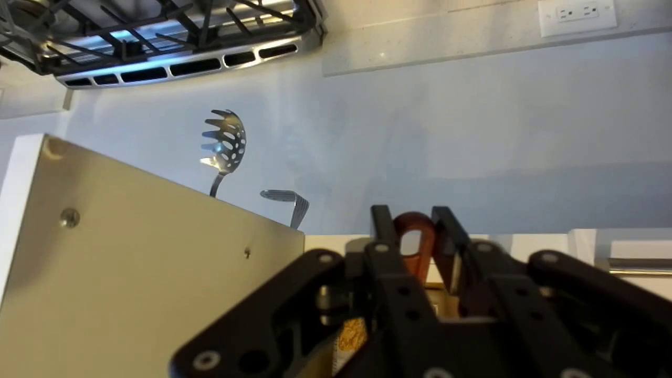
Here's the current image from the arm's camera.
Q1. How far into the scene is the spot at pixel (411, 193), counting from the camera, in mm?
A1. 705 millimetres.

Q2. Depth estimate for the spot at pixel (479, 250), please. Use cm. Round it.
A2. 13 centimetres.

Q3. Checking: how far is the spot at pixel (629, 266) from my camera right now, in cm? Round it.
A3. 31 centimetres.

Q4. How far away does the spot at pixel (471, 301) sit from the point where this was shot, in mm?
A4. 123 millimetres.

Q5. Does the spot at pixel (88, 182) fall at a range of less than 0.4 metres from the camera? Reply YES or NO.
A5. YES.

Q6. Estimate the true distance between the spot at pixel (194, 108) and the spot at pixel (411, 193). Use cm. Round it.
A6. 55 centimetres.

